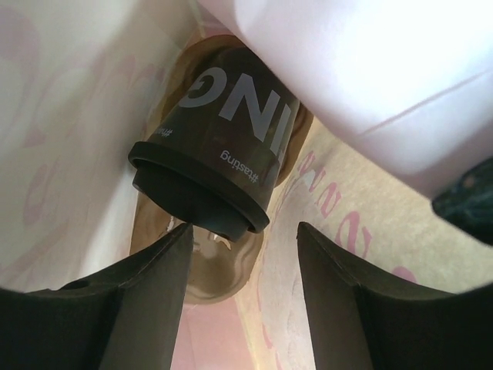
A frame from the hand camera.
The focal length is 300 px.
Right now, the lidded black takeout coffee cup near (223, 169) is 4cm from the gripper tips.
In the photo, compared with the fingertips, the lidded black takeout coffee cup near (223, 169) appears higher.
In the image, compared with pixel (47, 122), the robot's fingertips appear lower.
